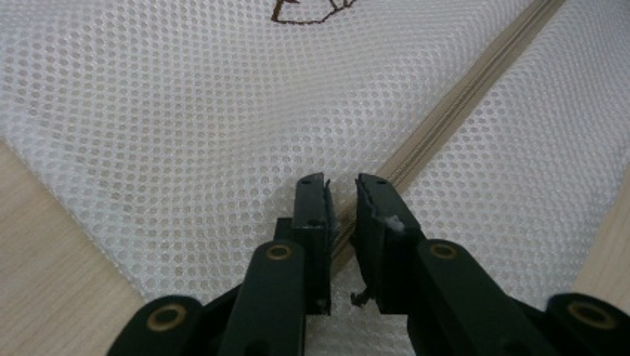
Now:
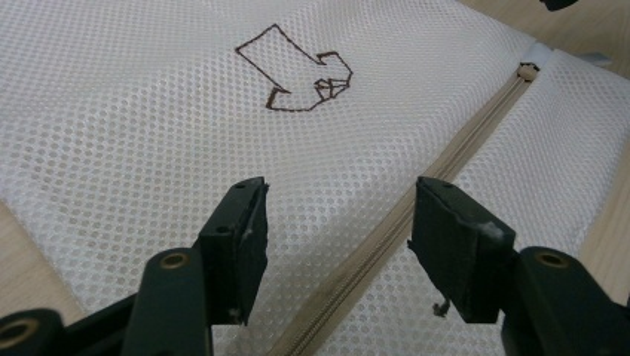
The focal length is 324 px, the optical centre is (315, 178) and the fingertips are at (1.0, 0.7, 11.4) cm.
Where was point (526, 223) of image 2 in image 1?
[565, 142]
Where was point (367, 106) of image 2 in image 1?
[388, 15]
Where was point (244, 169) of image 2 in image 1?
[252, 92]
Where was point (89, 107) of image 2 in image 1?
[70, 21]
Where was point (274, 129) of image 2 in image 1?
[282, 45]
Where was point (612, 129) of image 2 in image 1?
out of view
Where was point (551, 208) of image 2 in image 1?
[595, 125]
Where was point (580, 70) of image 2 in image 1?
out of view
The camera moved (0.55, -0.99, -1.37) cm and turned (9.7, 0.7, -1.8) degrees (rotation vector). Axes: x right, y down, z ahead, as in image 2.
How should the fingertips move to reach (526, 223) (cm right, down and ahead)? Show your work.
Match in image 1: (565, 142)
Lens distortion: small
Without the rotation = (565, 142) rotated by (-9.7, -0.7, 1.8) degrees = (558, 205)
Parallax in x = 558 − 526 = 32 px
Pixels from centre = 558 − 315 = 243 px
Depth = (focal length × move right − pixels from centre × move ahead) ÷ parallax = (324 × 0.55 − 243 × (-1.37)) ÷ 32 = (178.2 − (-332.91)) ÷ 32 = 511.11 ÷ 32 = 16.0 cm
Right of the camera ≈ 10.6 cm
Down from the camera ≈ 2.3 cm
Offset = (right, down, depth) − fingertips = (10.6, 2.3, 16.0) − (1.0, 0.7, 11.4) = (9.6, 1.6, 4.6) cm
Between the fingers? no
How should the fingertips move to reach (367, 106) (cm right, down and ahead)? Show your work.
Match in image 1: (388, 15)
Lens distortion: small
Without the rotation = (388, 15) rotated by (-9.7, -0.7, 1.8) degrees = (383, 81)
Parallax in y = 81 − 106 = -25 px
Pixels from centre = 81 − 178 = -97 px
Depth = (focal length × move down − pixels from centre × move ahead) ÷ parallax = (324 × (-0.99) − (-97) × (-1.37)) ÷ (-25) = (-320.76 − 132.89) ÷ (-25) = -453.65 ÷ (-25) = 18.1 cm
Right of the camera = (x − centre x) × depth ÷ focal length = (367 − 315) × 18.1 ÷ 324 = 2.9 cm
Down from the camera = (y − centre y) × depth ÷ focal length = (106 − 178) × 18.1 ÷ 324 = -4.0 cm
Offset = (right, down, depth) − fingertips = (2.9, -4.0, 18.1) − (1.0, 0.7, 11.4) = (1.9, -4.7, 6.7) cm
Between the fingers? no
